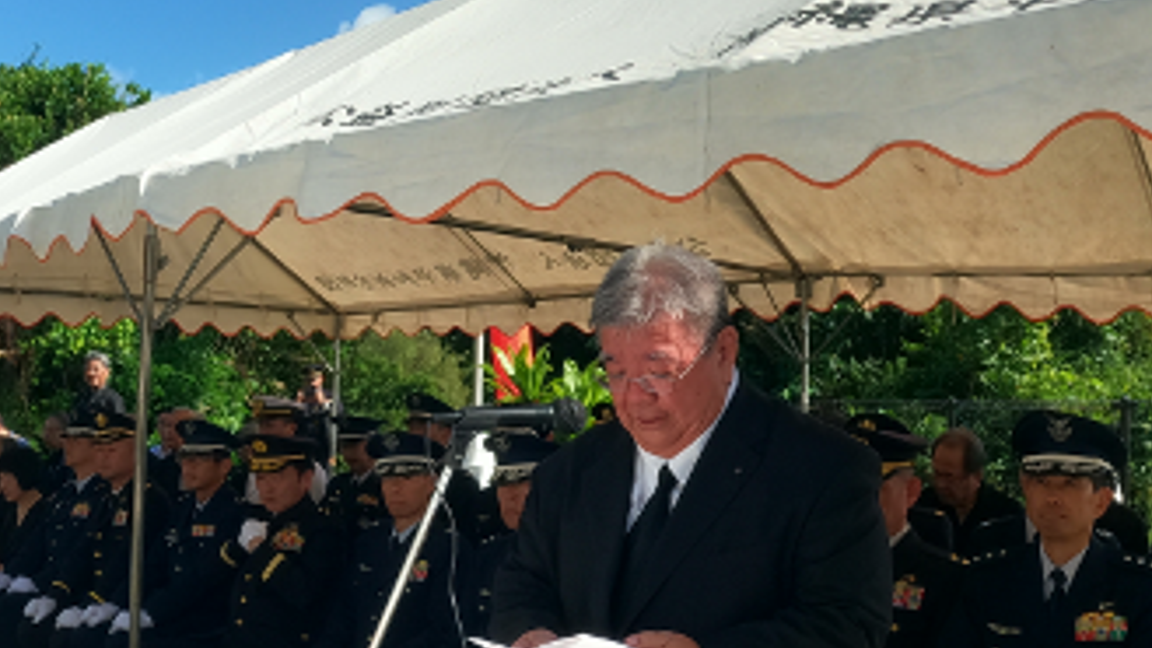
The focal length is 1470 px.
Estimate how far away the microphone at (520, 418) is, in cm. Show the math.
Edge pixels: (453, 430), (588, 417)
Actual size across the line of sight ≈ 35.4 cm
Apparent size = √((588 − 453)² + (430 − 417)²) = 136 px
Depth = focal length × actual size ÷ apparent size = 1470 × 35.4 ÷ 136 = 382.6 cm
